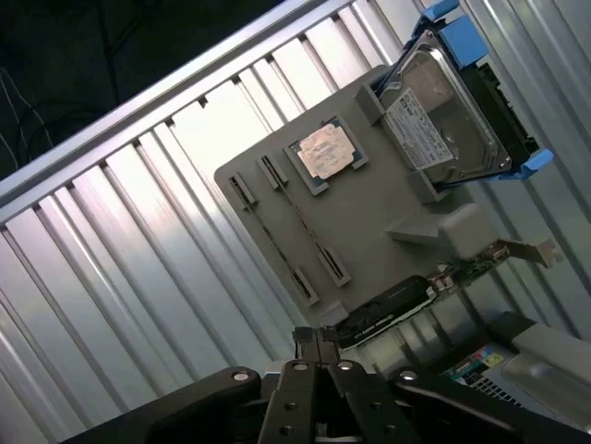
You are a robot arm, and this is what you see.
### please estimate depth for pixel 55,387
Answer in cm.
~36.8 centimetres

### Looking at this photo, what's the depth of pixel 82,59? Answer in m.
~1.165 metres

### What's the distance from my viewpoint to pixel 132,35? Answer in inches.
~45.5 inches

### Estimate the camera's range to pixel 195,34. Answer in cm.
~116.0 centimetres

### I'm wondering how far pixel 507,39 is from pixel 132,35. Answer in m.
~1.156 metres

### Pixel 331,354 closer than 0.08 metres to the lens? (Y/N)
N

